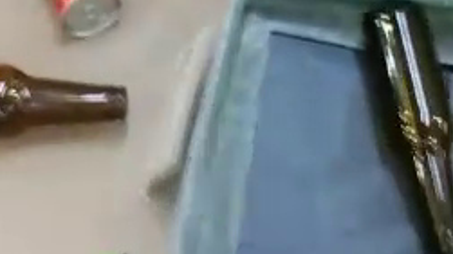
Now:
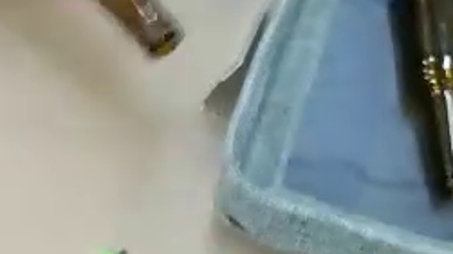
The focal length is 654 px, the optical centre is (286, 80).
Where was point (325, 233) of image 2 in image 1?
out of view
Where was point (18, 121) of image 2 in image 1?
out of view
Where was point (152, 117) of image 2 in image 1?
[92, 210]
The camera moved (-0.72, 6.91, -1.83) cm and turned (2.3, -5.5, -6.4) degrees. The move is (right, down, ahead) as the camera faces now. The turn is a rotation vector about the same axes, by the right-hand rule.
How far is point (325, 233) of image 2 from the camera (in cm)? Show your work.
In image 1: out of view, so can't triangulate
Estimated depth ≈ 36.7 cm
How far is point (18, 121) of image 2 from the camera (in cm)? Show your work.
In image 1: out of view, so can't triangulate
Estimated depth ≈ 45.4 cm
